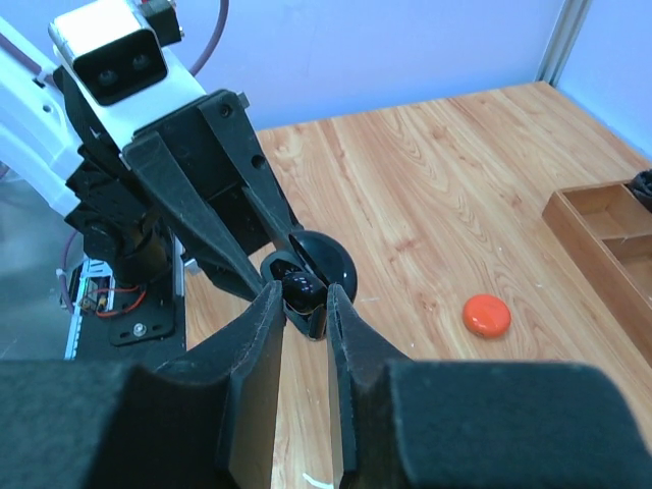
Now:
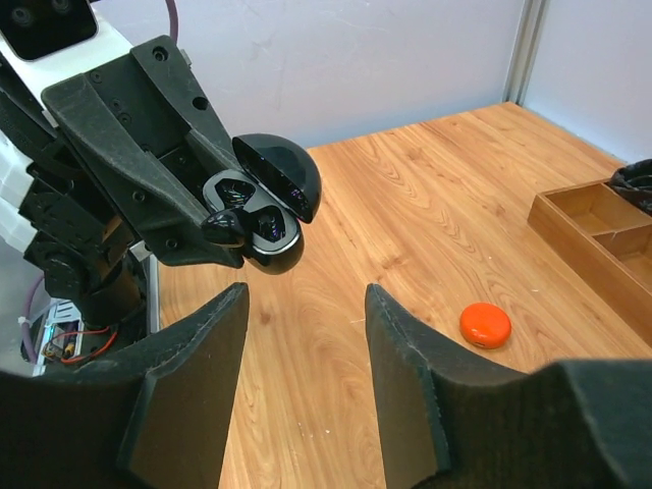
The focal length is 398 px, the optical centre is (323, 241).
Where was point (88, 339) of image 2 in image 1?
[119, 296]
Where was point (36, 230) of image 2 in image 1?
[79, 200]
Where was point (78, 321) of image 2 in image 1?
[110, 277]
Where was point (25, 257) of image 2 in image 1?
[66, 220]
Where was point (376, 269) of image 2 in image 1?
[389, 250]
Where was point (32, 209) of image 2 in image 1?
[78, 183]
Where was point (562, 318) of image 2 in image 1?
[560, 315]
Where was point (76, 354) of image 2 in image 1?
[109, 308]
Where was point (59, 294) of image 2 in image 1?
[96, 256]
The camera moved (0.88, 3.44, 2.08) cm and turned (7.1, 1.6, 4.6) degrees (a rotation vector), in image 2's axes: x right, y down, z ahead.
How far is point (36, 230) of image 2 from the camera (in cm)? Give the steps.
In image 1: (79, 200)
Lens distortion: small
Without the rotation = (79, 200) rotated by (-7.1, -1.6, -4.6) degrees = (63, 270)
Disparity in y = 270 - 230 = 40 px
Pixels from centre = 270 - 241 = 29 px
Depth = (focal length * move down - pixels from centre * move ahead) / disparity = (398 * 3.44 - 29 * 2.08) / 40 = (1369.12 - 60.32) / 40 = 1308.8 / 40 = 32.7 cm
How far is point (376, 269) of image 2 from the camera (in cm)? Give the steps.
In image 1: (389, 250)
Lens distortion: small
Without the rotation = (389, 250) rotated by (-7.1, -1.6, -4.6) degrees = (381, 295)
Disparity in y = 295 - 269 = 26 px
Pixels from centre = 295 - 241 = 54 px
Depth = (focal length * move down - pixels from centre * move ahead) / disparity = (398 * 3.44 - 54 * 2.08) / 26 = (1369.12 - 112.32) / 26 = 1256.8 / 26 = 48.3 cm
